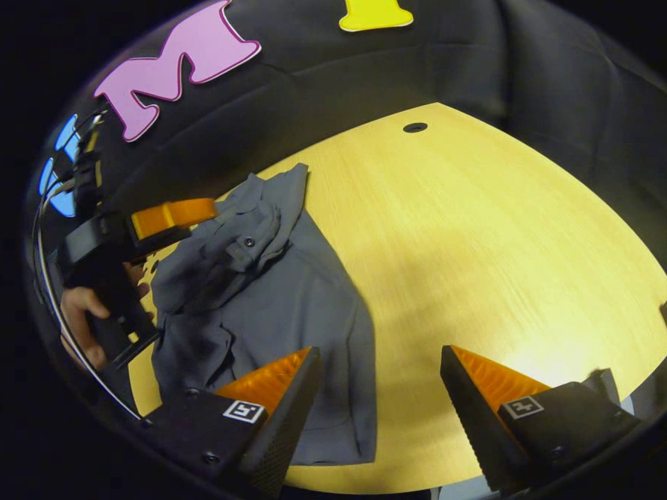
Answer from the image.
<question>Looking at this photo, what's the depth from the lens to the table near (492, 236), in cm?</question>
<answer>22.6 centimeters</answer>
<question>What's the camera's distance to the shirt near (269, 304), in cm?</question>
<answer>30.8 centimeters</answer>
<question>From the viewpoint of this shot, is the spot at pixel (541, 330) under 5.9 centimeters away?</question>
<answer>No</answer>
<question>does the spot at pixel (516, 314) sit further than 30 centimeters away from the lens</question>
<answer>No</answer>
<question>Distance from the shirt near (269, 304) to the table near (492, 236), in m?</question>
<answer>0.296 meters</answer>
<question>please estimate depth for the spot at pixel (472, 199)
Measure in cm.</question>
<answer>26.9 centimeters</answer>
